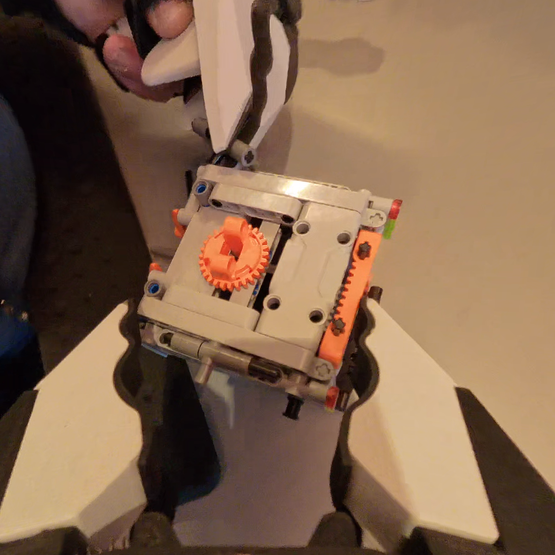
**Along the viewing direction, how far away is the spot at x=276, y=218? Reply in plain English.**
The spot at x=276, y=218 sits about 15.1 cm away.

**What is the depth value of the spot at x=135, y=113? Reply in plain English.**
33.6 cm from the camera.

**whether the spot at x=139, y=490 is farther from the viewer than the spot at x=282, y=1**
nope

**the spot at x=297, y=157 further than 69 cm from cam**
nope

**Work out how far the spot at x=299, y=341 is from the camera's viewpoint. Reply in plain English.**
I'd say 12.6 cm.

